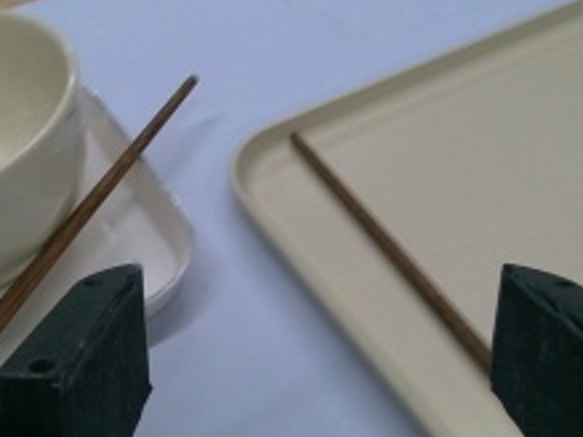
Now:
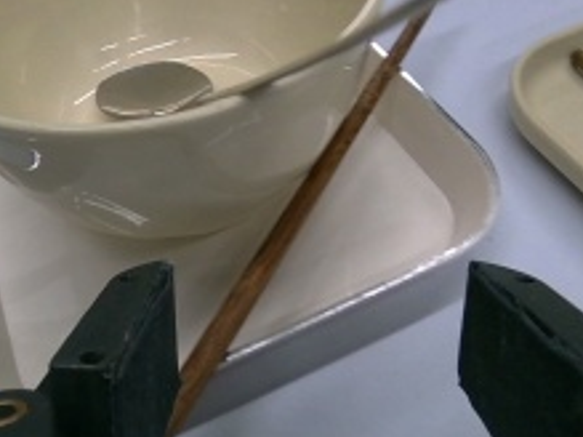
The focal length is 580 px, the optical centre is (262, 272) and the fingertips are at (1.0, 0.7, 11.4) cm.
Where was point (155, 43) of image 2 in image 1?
out of view
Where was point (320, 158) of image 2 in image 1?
[54, 233]
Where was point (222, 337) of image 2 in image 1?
out of view
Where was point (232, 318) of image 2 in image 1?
out of view
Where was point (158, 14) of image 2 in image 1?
out of view
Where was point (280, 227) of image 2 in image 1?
[13, 290]
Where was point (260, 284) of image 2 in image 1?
out of view
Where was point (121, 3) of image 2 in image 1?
out of view
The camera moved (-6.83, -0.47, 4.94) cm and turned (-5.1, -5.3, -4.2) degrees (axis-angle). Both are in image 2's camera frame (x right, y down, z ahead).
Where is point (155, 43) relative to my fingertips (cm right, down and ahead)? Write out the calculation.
Match in image 1: out of view, so can't triangulate
Depth by eye ≈ 20.0 cm
Right of the camera = (x − centre x) × depth / focal length = (155 − 262) × 20.0 / 580 = -3.7 cm
Down from the camera = (y − centre y) × depth / focal length = (43 − 272) × 20.0 / 580 = -7.9 cm
Offset = (right, down, depth) − fingertips = (-3.7, -7.9, 20.0) − (1.0, 0.7, 11.4) = (-4.7, -8.6, 8.6) cm
Between the fingers? no
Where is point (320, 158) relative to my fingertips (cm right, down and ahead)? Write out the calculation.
Match in image 1: (54, 233)
Lens distortion: small
Corrected for the turn = (54, 233) rotated by (5.1, 5.3, 4.2) degrees = (116, 170)
Disparity in x = 116 − 320 = -204 px
Pixels from centre = 116 − 262 = -146 px
Depth = (focal length × move right − pixels from centre × move ahead) / disparity = (580 × (-6.83) − (-146) × 4.94) / (-204) = (-3961.4 − (-721.24)) / (-204) = -3240.16 / (-204) = 15.9 cm
Right of the camera = (x − centre x) × depth / focal length = (320 − 262) × 15.9 / 580 = 1.6 cm
Down from the camera = (y − centre y) × depth / focal length = (158 − 272) × 15.9 / 580 = -3.1 cm
Offset = (right, down, depth) − fingertips = (1.6, -3.1, 15.9) − (1.0, 0.7, 11.4) = (0.6, -3.8, 4.5) cm
Between the fingers? no
